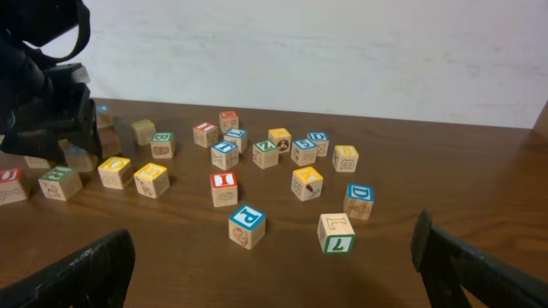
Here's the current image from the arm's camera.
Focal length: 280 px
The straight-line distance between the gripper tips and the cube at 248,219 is 20.1 centimeters.
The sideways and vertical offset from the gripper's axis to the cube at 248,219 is 2.5 centimeters to the left and 11.3 centimeters down.
